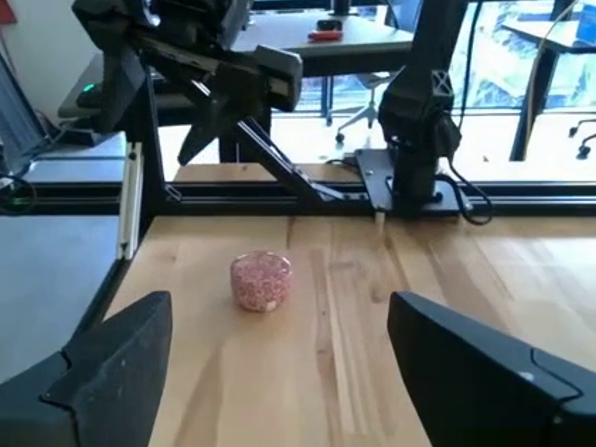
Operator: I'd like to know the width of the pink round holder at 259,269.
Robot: I'd say 5.8 centimeters.
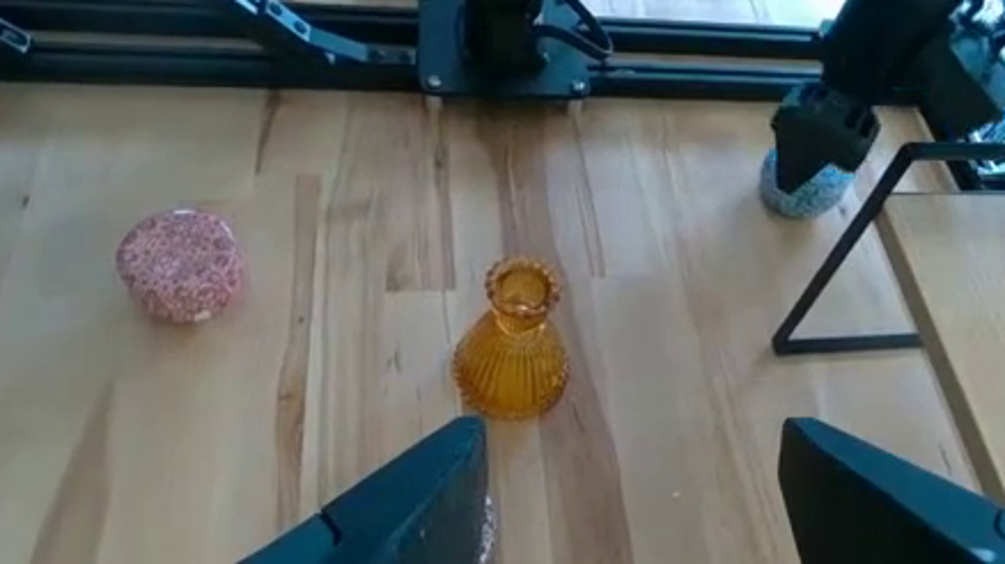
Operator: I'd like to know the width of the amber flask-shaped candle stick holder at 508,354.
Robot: I'd say 5.7 centimeters.
